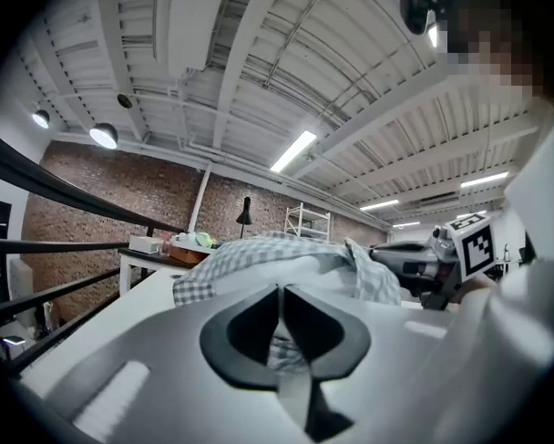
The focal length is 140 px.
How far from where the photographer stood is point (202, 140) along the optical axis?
2.564 metres

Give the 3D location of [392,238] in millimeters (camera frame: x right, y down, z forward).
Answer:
(4678, 702, 4660)

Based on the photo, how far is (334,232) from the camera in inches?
169.26

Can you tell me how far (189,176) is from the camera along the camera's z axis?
8.738ft

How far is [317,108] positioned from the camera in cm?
168.7

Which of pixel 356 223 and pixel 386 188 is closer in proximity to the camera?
pixel 386 188

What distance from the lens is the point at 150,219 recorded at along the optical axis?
3.298 feet

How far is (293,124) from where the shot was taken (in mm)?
2070

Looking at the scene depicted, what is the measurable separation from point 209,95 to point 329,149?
7.125 ft

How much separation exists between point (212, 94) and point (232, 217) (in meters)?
2.364

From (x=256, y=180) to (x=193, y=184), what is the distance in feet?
4.843

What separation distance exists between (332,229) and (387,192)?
217.4cm

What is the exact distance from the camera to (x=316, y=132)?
2.181 metres

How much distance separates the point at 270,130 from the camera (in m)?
1.959

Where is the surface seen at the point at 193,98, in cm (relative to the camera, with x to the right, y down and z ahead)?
(-135.7, -198.9, 156.4)

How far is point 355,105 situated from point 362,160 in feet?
4.669

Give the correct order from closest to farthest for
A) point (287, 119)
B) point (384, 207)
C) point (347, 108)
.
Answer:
point (347, 108), point (287, 119), point (384, 207)

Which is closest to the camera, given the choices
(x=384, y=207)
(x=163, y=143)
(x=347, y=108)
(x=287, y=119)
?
(x=347, y=108)

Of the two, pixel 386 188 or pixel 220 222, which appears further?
pixel 386 188

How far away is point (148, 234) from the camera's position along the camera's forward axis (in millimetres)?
1043

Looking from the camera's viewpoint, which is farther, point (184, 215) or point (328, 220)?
point (328, 220)

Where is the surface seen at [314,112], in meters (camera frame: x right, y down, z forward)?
(0.596, -1.713, 1.775)

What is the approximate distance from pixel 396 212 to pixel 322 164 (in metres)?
3.839
